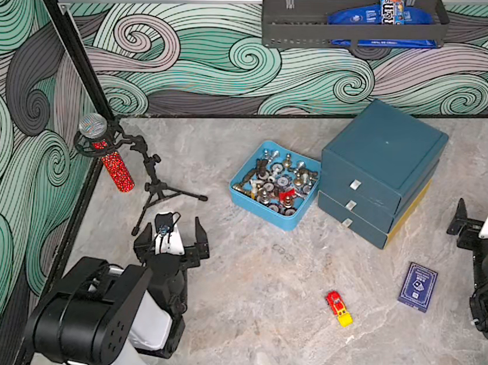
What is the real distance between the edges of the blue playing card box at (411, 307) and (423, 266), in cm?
9.2
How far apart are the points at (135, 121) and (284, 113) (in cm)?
43.6
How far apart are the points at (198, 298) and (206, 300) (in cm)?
1.6
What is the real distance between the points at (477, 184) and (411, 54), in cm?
38.0
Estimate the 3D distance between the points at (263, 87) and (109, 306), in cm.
80.9
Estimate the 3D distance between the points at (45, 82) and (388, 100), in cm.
87.3
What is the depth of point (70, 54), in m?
1.075
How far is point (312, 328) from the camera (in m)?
0.850
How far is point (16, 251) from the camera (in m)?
0.868
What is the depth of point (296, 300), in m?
0.892
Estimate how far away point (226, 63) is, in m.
1.145
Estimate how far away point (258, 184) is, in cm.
107.1
